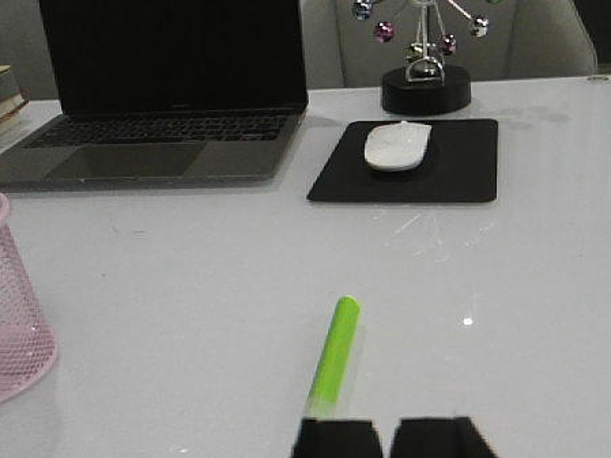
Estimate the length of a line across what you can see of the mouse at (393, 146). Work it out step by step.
Real span ≈ 5.7 cm
Opposite edges: (365, 146), (426, 146)
Span in the image = 426 − 365 = 61 px
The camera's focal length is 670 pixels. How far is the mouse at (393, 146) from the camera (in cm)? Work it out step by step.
Depth = focal length × real span ÷ span in the image = 670 × 5.7 ÷ 61 = 62.6 cm
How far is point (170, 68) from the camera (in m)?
0.78
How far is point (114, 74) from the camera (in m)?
0.79
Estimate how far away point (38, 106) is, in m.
0.89
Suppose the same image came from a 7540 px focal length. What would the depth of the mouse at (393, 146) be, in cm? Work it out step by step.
Depth = focal length × real span ÷ span in the image = 7540 × 5.7 ÷ 61 = 704.6 cm
